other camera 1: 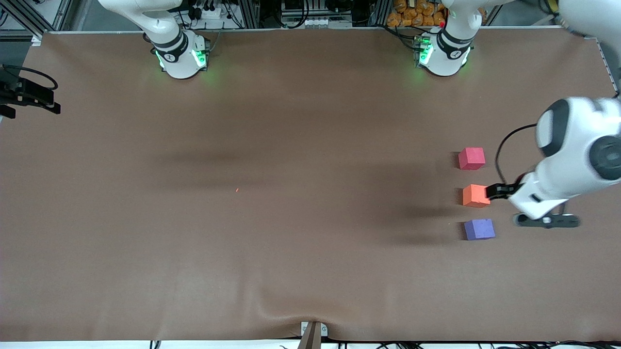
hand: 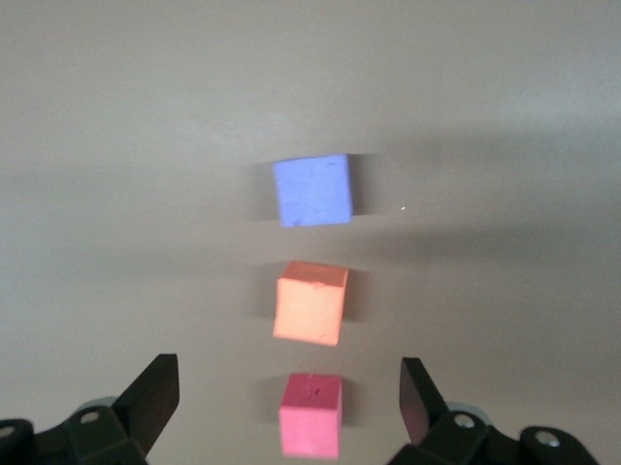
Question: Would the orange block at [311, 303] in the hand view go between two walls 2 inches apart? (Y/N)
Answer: N.

